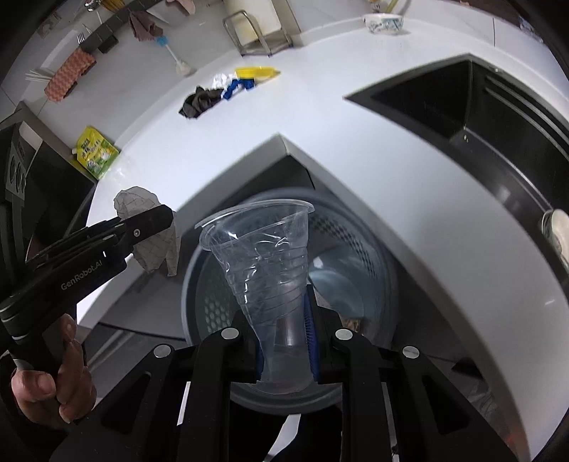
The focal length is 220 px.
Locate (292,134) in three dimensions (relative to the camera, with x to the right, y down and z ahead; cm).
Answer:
(0.7, -11.9, 22.1)

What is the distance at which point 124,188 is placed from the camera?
1.164 ft

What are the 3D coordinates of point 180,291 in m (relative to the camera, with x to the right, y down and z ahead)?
(-0.199, 0.092, 0.374)

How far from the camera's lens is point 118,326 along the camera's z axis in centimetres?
35.3

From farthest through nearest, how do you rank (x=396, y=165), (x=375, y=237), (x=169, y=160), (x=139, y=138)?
(x=139, y=138) > (x=169, y=160) > (x=375, y=237) > (x=396, y=165)

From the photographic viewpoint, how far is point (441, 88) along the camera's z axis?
184 mm

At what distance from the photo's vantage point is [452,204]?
12.9 cm

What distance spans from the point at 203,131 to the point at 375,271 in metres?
0.328

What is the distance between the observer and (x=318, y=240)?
1.150 ft

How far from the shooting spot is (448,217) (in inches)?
4.98

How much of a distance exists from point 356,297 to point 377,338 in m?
0.233

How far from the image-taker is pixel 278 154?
253mm

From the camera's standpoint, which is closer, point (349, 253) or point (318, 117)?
point (318, 117)

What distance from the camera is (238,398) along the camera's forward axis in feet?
0.619

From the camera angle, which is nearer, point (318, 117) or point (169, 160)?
point (318, 117)

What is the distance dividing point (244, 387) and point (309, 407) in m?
0.085

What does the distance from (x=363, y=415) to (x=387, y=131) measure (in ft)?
0.727

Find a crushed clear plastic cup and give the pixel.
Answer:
[267, 270]
